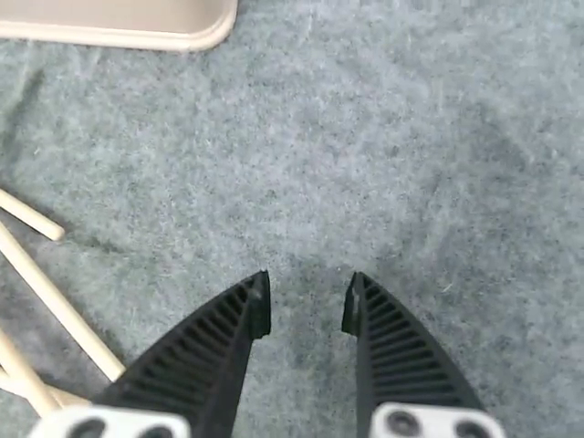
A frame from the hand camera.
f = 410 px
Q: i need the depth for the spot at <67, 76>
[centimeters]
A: Roughly 17.4 cm
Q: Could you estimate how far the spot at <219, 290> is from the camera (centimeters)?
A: Roughly 15.1 cm
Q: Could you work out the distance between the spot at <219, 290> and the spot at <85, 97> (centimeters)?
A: Roughly 10.0 cm
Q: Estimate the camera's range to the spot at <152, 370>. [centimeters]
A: Roughly 8.6 cm
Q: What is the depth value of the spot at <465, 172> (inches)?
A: Roughly 6.5 in
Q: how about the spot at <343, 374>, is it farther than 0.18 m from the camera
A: No
